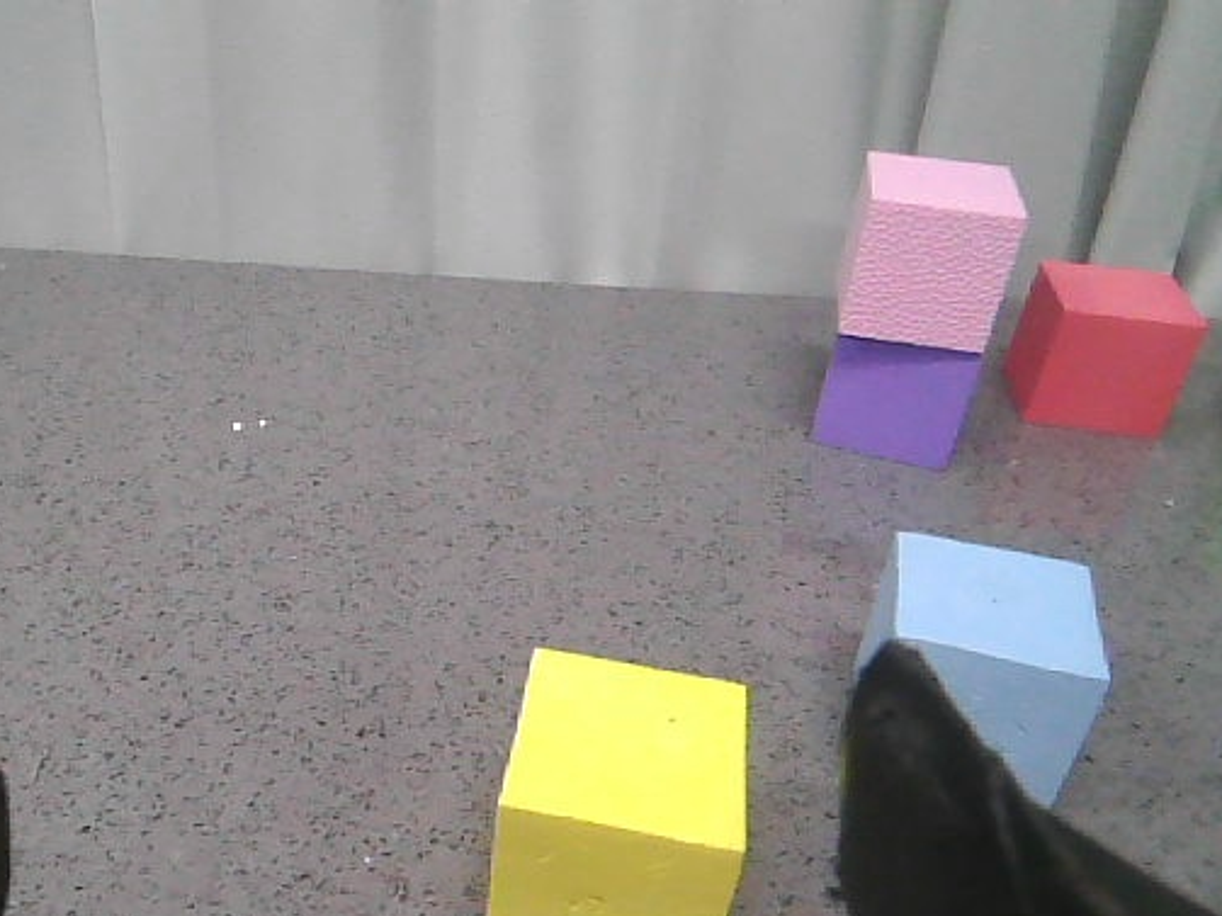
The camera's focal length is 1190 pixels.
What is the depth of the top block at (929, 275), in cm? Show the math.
Actual size ≈ 7.8 cm
Edge pixels: (920, 342), (945, 162)
Size in the image = √((945 − 920)² + (342 − 162)²) = 182 px
Depth = focal length × actual size ÷ size in the image = 1190 × 7.8 ÷ 182 = 51.0 cm
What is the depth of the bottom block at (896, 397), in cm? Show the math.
Actual size ≈ 5.3 cm
Edge pixels: (884, 455), (908, 346)
Size in the image = √((908 − 884)² + (455 − 346)²) = 112 px
Depth = focal length × actual size ÷ size in the image = 1190 × 5.3 ÷ 112 = 56.3 cm
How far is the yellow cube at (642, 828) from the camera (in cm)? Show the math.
Actual size ≈ 5.9 cm
Edge pixels: (498, 803), (745, 847)
Size in the image = √((745 − 498)² + (847 − 803)²) = 251 px
Depth = focal length × actual size ÷ size in the image = 1190 × 5.9 ÷ 251 = 28.0 cm
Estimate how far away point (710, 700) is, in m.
0.324
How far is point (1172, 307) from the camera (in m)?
0.550
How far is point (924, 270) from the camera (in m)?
0.491
